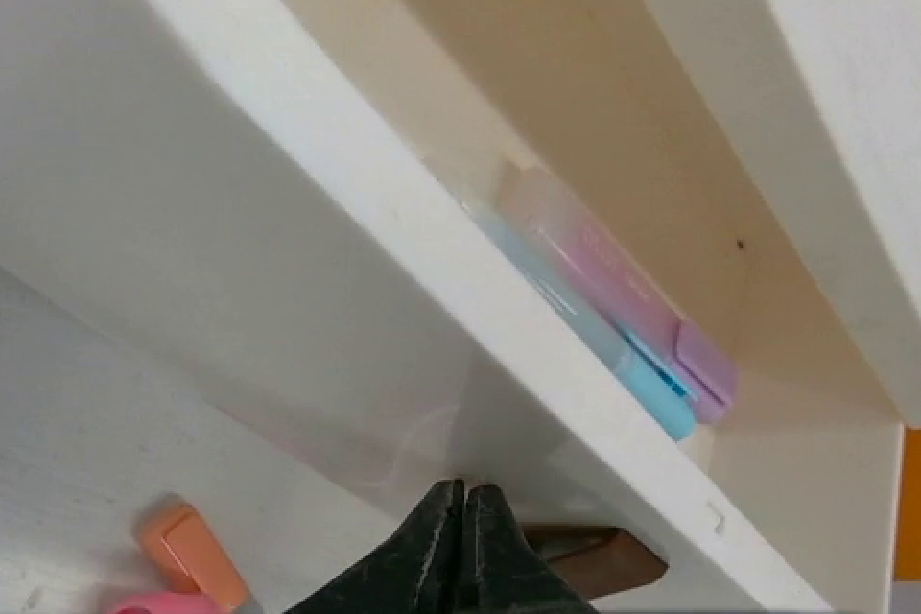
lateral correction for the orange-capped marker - Left: 11.3 cm
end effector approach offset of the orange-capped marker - 5.8 cm
